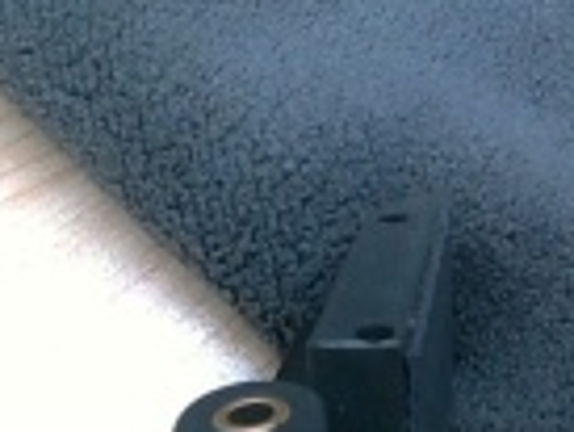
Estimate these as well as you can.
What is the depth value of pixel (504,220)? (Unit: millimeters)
98 mm
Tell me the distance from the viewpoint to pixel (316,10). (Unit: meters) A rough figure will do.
0.12 m
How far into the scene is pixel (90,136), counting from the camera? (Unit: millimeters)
114 mm
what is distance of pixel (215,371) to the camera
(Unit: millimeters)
116 mm
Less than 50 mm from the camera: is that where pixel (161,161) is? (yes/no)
No
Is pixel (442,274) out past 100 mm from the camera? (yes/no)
No
